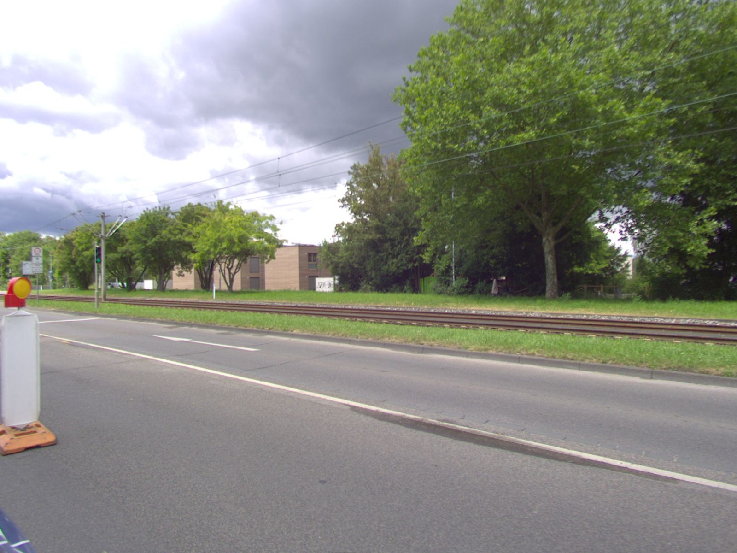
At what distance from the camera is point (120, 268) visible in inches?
2382

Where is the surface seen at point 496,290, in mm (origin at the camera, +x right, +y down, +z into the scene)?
(8267, 854, 30161)

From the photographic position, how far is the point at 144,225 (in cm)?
4156

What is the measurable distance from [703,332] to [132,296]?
45.3 metres

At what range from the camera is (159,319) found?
16.8 m

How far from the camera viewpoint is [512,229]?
30.0 meters

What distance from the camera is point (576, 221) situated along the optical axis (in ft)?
85.3

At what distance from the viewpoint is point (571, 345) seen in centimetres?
845

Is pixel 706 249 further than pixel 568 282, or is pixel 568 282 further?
pixel 568 282

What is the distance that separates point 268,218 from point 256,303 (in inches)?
417

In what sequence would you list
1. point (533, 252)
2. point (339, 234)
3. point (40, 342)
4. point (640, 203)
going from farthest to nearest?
point (339, 234)
point (533, 252)
point (640, 203)
point (40, 342)

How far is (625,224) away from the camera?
2073cm

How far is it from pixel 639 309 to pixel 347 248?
27.1 meters

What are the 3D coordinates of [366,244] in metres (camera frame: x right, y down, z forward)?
(-0.20, -2.83, 41.18)

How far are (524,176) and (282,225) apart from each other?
20.5 m

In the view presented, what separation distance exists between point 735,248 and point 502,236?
11684mm

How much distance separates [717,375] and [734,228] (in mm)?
21835

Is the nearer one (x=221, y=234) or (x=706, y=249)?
(x=706, y=249)

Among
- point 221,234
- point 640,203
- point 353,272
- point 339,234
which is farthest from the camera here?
point 339,234

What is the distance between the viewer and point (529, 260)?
31.2 metres

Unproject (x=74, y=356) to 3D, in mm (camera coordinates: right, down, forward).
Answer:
(-5762, 1521, 8753)

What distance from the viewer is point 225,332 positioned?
44.8 feet

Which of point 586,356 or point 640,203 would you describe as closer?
point 586,356
